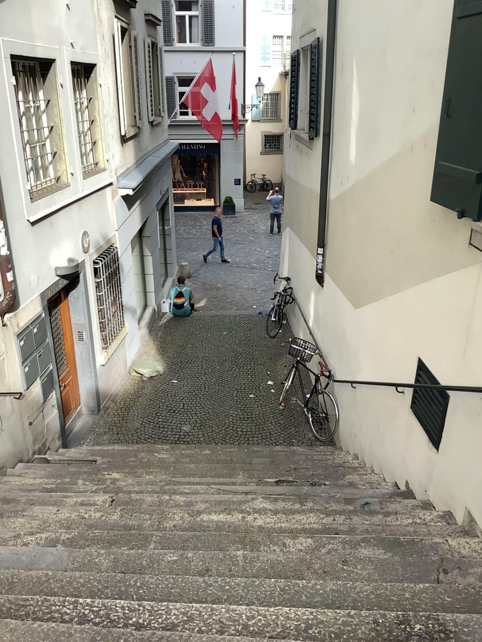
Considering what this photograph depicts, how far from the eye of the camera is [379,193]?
14.9ft

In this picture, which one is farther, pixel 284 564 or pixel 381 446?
pixel 381 446

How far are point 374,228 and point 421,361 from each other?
1346 mm

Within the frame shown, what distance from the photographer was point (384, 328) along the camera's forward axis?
470 cm

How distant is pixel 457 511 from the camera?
3.38 m

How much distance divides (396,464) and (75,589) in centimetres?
305

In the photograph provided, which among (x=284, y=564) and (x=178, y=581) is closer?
(x=178, y=581)

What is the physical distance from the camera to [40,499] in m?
3.89

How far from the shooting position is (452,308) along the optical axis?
140 inches

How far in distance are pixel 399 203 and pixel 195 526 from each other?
113 inches

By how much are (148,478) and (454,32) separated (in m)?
3.95

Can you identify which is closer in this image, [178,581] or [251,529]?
[178,581]

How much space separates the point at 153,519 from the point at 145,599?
125 centimetres

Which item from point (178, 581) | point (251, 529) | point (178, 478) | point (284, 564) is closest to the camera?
point (178, 581)

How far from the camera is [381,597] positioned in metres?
2.17

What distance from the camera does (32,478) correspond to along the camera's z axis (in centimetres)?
455

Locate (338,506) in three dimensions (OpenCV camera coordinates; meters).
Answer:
(0.68, 1.32, 3.66)

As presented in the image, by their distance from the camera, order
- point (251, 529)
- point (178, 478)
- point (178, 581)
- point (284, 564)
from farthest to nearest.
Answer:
point (178, 478)
point (251, 529)
point (284, 564)
point (178, 581)

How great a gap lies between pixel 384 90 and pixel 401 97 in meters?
0.21

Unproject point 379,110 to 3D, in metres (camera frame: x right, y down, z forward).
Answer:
(1.12, -1.64, 4.28)

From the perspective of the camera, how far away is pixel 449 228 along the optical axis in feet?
11.7

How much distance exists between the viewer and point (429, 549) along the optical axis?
2.79 metres

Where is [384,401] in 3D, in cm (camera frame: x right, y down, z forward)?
(128, 78, 473)
